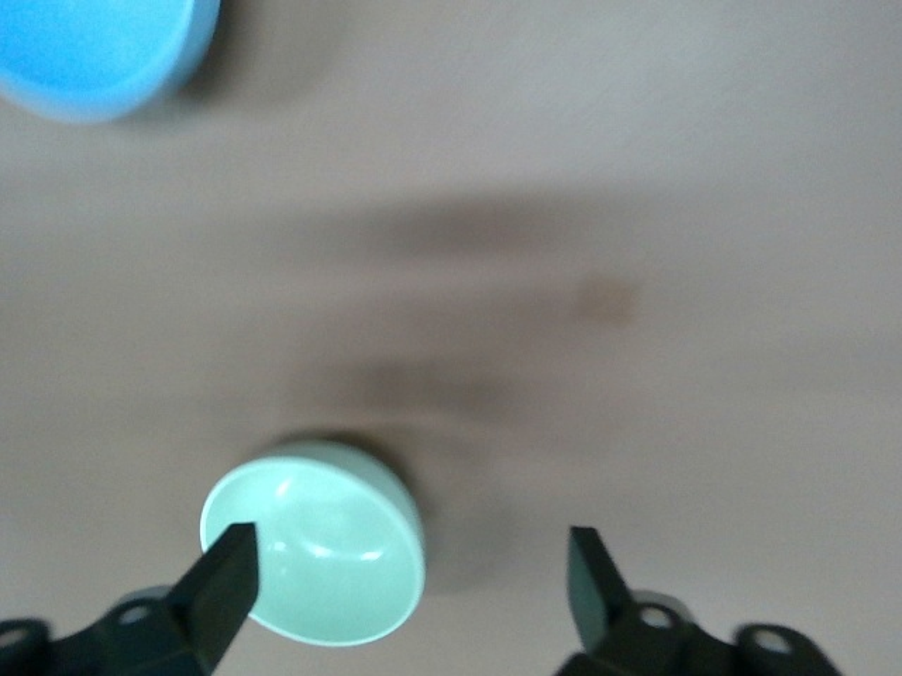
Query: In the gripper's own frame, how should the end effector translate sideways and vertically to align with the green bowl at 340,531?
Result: Move 2.4 inches left and 3.4 inches down.
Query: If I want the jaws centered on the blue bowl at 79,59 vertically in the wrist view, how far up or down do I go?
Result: Shift 7.3 inches up to line up.
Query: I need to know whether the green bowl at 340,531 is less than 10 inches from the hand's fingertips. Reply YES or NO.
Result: YES
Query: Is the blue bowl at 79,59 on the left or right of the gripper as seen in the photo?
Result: For the blue bowl at 79,59, it's left.
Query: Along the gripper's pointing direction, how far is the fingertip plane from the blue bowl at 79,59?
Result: I'd say 5.0 inches.
